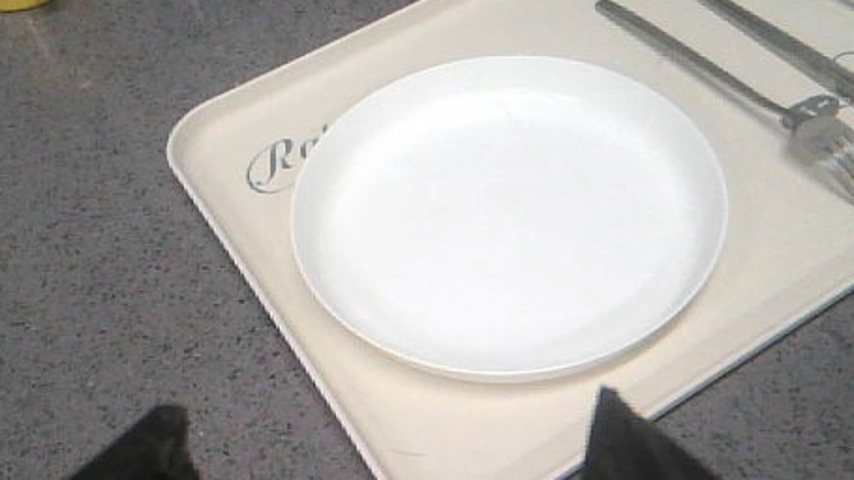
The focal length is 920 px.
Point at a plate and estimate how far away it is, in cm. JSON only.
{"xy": [507, 218], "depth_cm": 40.6}
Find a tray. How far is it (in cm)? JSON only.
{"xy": [462, 452], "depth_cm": 34.0}
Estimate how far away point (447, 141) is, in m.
0.442
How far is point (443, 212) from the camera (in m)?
0.413
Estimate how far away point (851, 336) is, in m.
0.353
